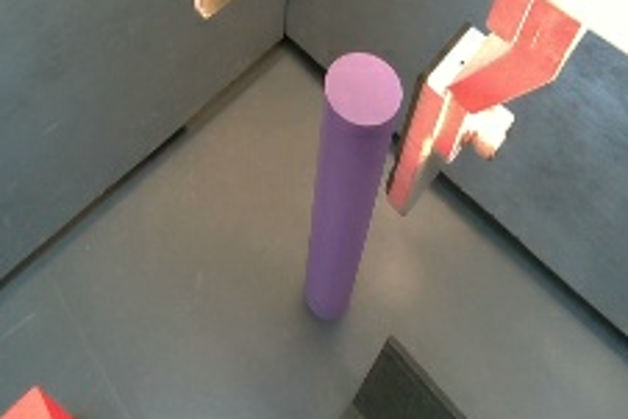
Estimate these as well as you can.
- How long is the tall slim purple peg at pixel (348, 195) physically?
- Around 14.6 cm
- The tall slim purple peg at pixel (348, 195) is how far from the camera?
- Around 20.1 cm
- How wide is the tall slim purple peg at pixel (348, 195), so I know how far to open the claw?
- Around 3.1 cm
